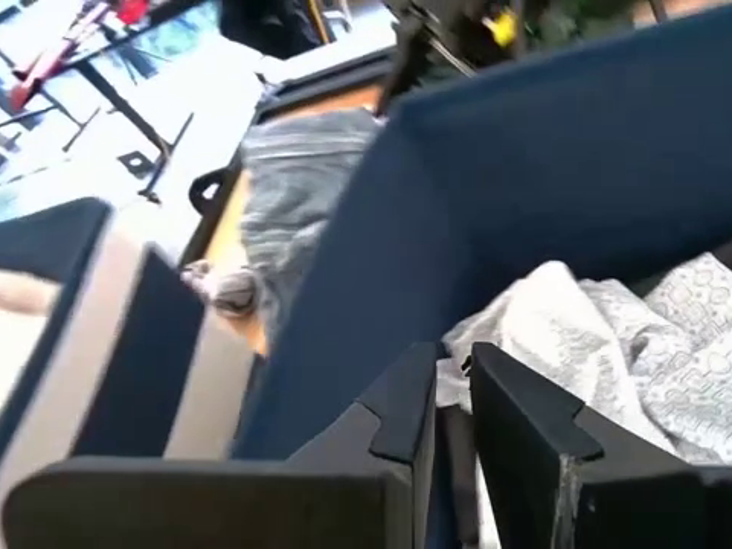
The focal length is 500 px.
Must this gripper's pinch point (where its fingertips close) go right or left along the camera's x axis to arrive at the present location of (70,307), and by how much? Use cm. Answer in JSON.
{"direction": "left", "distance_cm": 16.4}

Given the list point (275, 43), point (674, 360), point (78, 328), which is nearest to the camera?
point (674, 360)

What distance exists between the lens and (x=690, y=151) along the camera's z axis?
0.19 meters

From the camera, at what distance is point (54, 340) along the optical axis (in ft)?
0.79

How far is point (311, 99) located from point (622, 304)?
716 millimetres

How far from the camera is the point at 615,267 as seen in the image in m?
0.24

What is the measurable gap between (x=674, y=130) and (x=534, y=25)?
243 mm

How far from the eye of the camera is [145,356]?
0.30m

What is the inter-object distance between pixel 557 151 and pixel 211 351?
0.26 metres

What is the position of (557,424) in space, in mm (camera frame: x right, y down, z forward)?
(25, 20, 64)

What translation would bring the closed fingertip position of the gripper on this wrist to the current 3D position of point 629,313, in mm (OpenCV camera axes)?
(94, -3, 92)

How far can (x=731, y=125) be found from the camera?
0.18 metres

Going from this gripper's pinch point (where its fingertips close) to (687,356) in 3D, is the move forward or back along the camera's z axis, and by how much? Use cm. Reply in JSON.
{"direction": "forward", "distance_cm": 6.9}

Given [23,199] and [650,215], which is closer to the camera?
[650,215]

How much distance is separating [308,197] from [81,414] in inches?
9.41

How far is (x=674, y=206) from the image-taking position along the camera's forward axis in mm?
207

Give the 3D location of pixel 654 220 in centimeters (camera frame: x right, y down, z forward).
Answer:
(13.0, -2.4, 21.5)

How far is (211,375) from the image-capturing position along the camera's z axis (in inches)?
13.80

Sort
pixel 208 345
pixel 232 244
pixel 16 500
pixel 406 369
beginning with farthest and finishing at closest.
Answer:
pixel 232 244
pixel 208 345
pixel 406 369
pixel 16 500

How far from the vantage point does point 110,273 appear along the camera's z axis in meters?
0.28

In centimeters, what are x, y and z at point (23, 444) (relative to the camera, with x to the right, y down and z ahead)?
(-14.9, 7.4, 22.1)

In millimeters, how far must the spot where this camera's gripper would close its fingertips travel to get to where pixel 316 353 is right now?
73

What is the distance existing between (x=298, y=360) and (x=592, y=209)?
149mm

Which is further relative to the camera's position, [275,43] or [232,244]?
[275,43]

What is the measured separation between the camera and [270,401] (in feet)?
0.51

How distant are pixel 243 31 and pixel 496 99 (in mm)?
3017

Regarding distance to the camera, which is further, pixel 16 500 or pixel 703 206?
pixel 703 206
